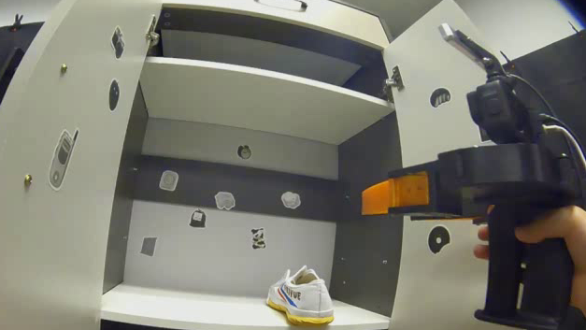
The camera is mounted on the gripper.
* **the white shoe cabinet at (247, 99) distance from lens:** 0.563 metres.
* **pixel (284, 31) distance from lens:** 0.570 metres.
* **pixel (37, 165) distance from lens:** 0.135 metres.
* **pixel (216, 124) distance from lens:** 0.667 metres.
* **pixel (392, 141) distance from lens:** 0.538 metres.
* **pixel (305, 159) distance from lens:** 0.722 metres.
